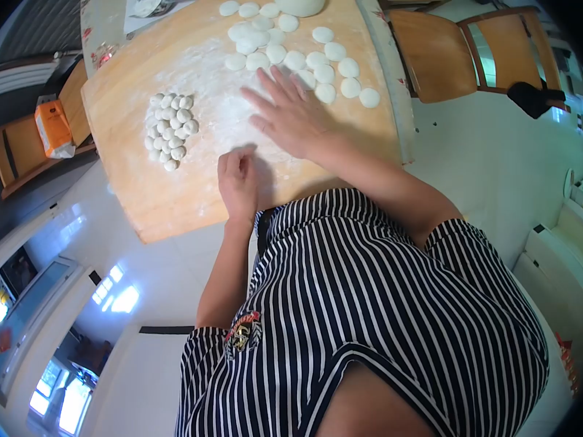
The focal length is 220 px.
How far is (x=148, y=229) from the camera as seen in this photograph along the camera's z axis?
0.515 m

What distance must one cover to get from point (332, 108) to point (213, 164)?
0.271 meters

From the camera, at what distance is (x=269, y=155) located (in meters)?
0.440

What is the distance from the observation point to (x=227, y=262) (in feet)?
1.223

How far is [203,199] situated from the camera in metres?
0.479

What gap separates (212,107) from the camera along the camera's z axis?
388 millimetres

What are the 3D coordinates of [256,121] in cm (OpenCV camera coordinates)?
(-5.3, -15.4, 33.0)

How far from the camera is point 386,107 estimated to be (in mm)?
386

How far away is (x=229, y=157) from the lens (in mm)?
385

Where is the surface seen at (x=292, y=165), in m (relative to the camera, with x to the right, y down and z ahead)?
(0.002, -0.109, 0.450)

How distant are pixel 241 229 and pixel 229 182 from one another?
0.278 ft

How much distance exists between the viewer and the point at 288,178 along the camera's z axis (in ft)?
1.506

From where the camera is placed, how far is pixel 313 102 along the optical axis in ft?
1.308

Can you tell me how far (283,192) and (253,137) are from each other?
0.435ft

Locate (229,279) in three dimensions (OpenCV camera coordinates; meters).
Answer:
(-0.105, 0.104, 0.358)
